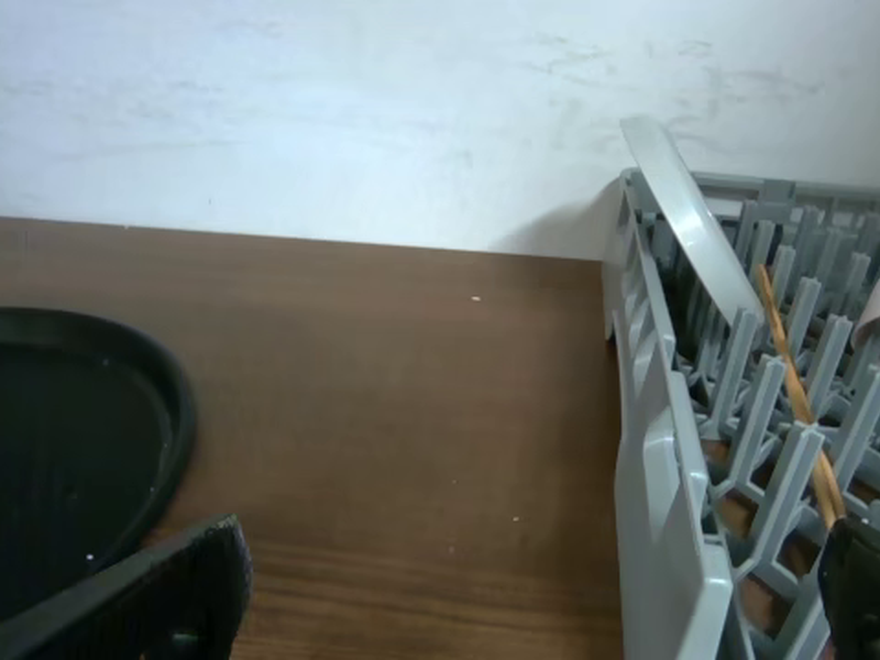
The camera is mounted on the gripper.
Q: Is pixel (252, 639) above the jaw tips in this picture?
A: no
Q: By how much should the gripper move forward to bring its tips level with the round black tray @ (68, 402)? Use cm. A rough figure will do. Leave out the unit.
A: 25
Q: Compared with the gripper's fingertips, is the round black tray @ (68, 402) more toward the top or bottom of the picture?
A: top
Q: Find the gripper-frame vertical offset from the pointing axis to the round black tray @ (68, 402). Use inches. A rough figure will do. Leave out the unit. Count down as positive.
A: 5
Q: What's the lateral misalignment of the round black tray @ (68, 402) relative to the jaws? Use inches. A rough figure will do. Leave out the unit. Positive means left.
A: 12
